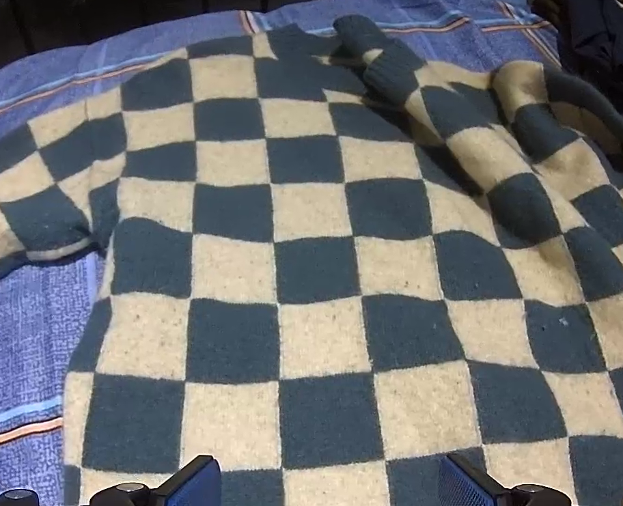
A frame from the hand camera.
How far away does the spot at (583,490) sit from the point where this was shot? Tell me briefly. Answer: Around 9 inches.
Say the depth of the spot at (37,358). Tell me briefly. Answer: Its depth is about 11 inches.
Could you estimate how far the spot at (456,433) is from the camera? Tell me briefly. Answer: Approximately 9 inches.
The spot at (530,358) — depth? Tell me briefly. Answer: About 11 inches from the camera.
